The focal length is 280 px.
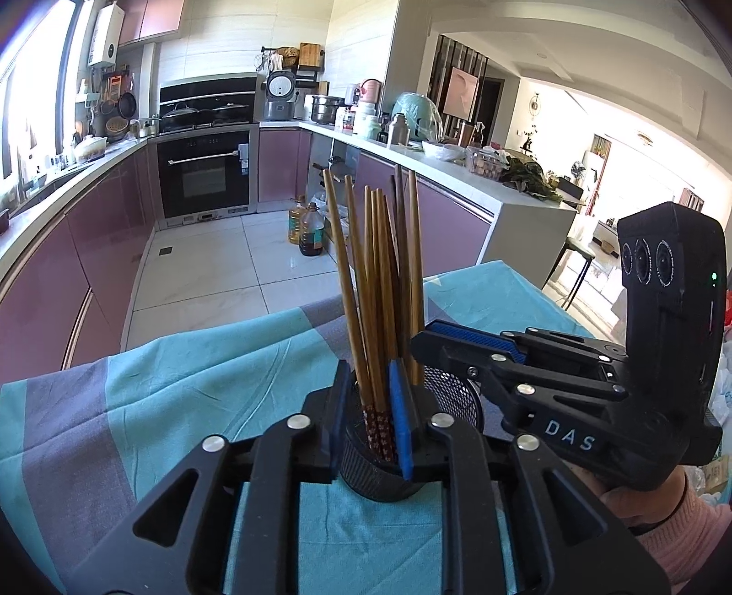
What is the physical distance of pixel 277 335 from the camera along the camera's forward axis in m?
0.29

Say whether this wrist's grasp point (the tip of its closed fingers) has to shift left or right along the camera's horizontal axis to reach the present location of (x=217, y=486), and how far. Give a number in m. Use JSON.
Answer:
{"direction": "left", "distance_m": 0.034}

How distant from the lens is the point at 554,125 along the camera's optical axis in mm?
3407

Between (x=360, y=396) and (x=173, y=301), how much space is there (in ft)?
4.88

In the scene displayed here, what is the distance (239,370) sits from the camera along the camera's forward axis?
246 millimetres

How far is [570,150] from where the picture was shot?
147.52 inches

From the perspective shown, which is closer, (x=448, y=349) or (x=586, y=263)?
(x=448, y=349)

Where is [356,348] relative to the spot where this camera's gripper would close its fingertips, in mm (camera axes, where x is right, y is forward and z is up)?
(-7, 29, 5)

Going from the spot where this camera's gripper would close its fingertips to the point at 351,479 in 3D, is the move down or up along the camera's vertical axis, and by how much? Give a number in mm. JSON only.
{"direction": "down", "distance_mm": 103}

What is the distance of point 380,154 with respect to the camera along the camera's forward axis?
1.02m

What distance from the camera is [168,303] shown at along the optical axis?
1.22m

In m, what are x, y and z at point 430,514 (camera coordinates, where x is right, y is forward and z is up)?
(0.048, 0.171, -0.175)

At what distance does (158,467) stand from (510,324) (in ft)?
1.48

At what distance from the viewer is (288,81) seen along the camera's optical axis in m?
1.79

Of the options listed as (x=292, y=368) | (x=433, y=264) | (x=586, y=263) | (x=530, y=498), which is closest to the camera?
(x=530, y=498)

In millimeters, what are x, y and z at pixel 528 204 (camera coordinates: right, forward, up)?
(453, 685, 261)

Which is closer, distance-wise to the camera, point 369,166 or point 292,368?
point 292,368

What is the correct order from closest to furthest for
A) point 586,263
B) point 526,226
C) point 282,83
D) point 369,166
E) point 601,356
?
point 601,356, point 526,226, point 369,166, point 586,263, point 282,83

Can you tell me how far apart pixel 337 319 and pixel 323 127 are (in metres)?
1.58

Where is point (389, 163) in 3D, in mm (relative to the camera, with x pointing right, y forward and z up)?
(77, 1010, 514)

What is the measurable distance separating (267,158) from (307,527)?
2.23 metres

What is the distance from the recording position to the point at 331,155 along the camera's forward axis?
4.981 feet

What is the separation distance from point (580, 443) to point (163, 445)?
28.2 centimetres

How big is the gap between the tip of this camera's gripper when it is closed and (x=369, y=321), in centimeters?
3.6

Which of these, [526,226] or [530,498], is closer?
[530,498]

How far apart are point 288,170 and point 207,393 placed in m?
2.17

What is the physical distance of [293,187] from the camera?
2148 mm
